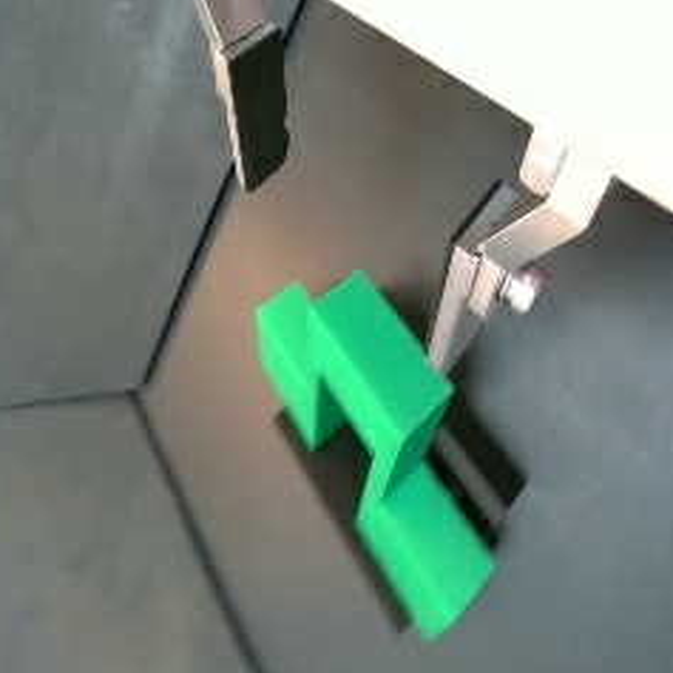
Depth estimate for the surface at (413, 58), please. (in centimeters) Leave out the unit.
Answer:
26.8
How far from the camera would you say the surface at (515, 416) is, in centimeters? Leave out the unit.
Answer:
23.8
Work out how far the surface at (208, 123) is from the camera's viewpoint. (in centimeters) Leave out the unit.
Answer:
33.4
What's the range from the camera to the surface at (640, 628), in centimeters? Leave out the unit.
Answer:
20.8
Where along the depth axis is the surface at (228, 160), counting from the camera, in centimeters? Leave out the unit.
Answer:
34.4
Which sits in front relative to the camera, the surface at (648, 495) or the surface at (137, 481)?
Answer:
surface at (648, 495)
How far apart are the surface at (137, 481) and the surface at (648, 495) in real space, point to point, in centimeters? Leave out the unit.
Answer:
37.8
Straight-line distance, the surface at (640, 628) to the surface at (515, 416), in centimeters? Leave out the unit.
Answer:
8.9
